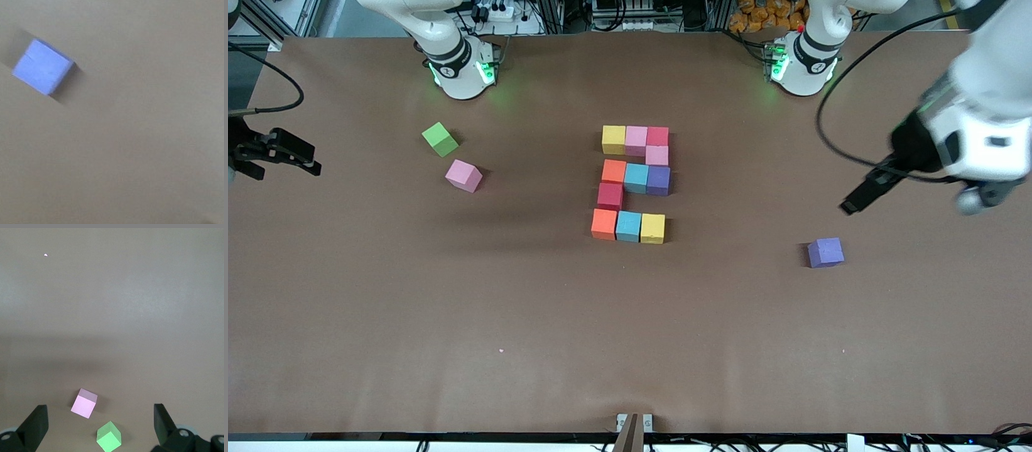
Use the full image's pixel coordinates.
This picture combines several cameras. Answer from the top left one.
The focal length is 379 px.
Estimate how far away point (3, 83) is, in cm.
60.0
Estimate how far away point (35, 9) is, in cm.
59.1
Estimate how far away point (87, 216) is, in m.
0.65
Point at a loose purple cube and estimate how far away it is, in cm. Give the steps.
Position in the image: (43, 66)
Edges: (22, 54), (63, 81)
Size in the image = √((63 - 22)² + (81 - 54)²) = 49 px
True size ≈ 6.8 cm
Distance = focal length × true size / size in the image = 379 × 6.8 / 49 = 52.6 cm
